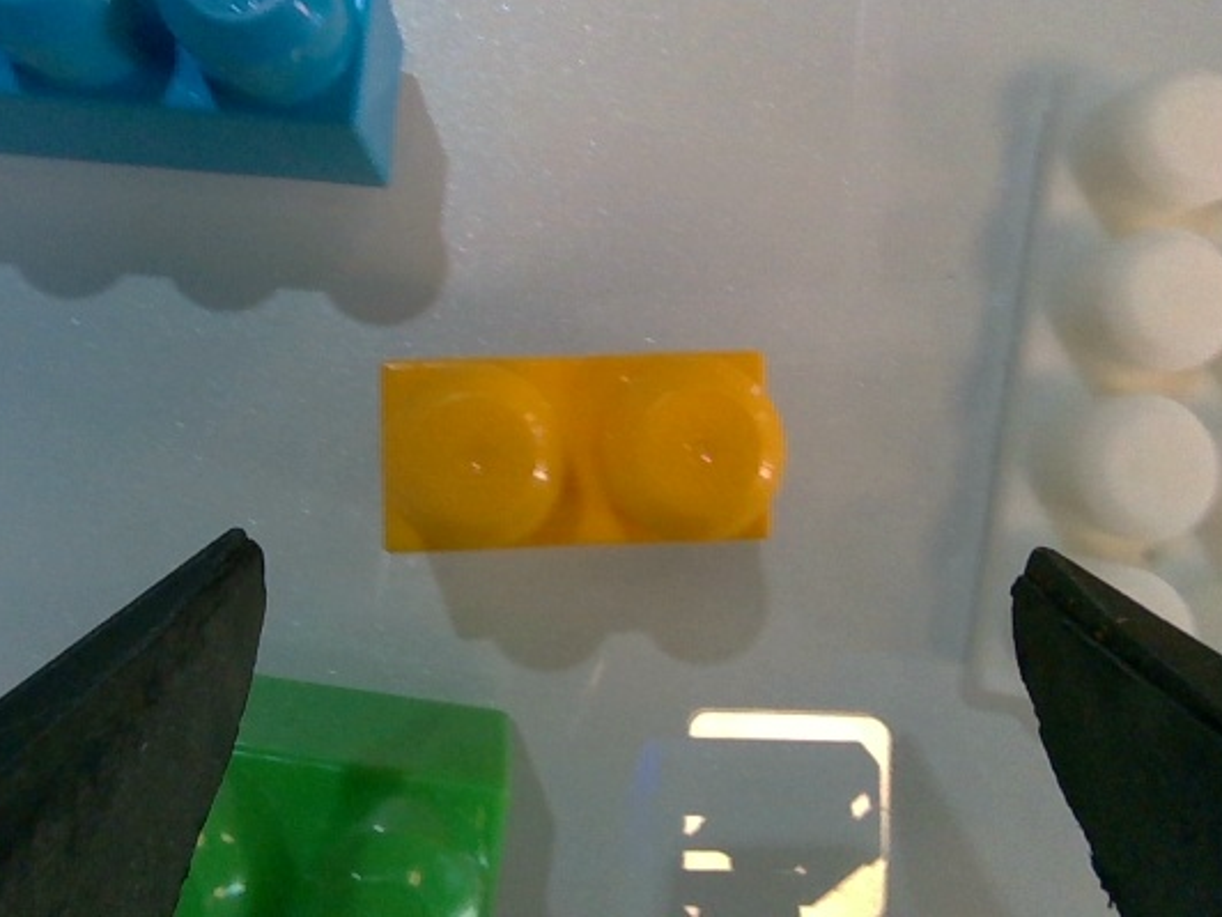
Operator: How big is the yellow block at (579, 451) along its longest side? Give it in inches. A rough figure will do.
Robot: 2 in
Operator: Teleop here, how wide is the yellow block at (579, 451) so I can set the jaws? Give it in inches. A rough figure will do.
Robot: 1 in
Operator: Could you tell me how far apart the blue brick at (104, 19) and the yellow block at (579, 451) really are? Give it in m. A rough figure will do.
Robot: 0.10 m
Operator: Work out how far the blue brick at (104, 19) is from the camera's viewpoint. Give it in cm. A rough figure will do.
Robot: 14 cm
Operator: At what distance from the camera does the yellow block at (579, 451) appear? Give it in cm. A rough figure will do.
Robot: 14 cm
